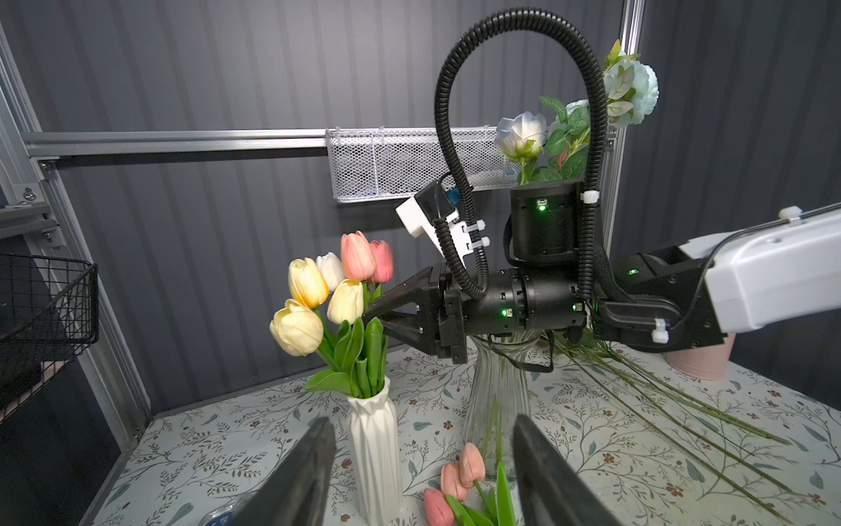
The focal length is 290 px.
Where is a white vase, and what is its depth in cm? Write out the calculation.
Position in the image: (372, 419)
Opposite edges: (351, 455), (399, 450)
Apparent size = sqrt((399 - 351)^2 + (455 - 450)^2) = 48 px
Actual size: about 5.6 cm
Distance = focal length * actual size / apparent size = 290 * 5.6 / 48 = 33.8 cm
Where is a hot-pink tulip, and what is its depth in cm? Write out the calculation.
Position in the image: (381, 250)
Opposite edges: (381, 241), (382, 283)
Apparent size = sqrt((382 - 381)^2 + (283 - 241)^2) = 42 px
Actual size: about 4.0 cm
Distance = focal length * actual size / apparent size = 290 * 4.0 / 42 = 27.6 cm
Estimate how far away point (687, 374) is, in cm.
58.3
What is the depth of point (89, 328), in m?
0.32
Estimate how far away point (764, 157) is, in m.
0.57
